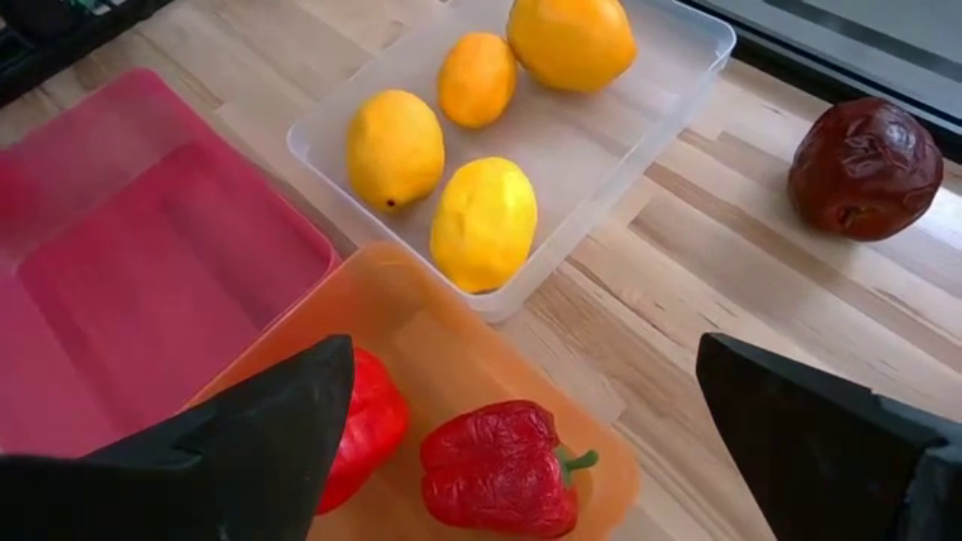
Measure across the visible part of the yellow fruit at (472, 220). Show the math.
True size: about 6.1 cm
Edges: (436, 207), (532, 242)
Size in the image = sqrt((532 - 436)^2 + (242 - 207)^2) = 102 px
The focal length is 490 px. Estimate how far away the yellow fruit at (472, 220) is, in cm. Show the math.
Depth = focal length * true size / size in the image = 490 * 6.1 / 102 = 29.3 cm
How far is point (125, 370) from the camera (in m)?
0.326
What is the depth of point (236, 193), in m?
0.382
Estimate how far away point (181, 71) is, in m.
0.453
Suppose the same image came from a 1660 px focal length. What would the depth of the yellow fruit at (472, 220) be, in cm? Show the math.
Depth = focal length * true size / size in the image = 1660 * 6.1 / 102 = 99.3 cm
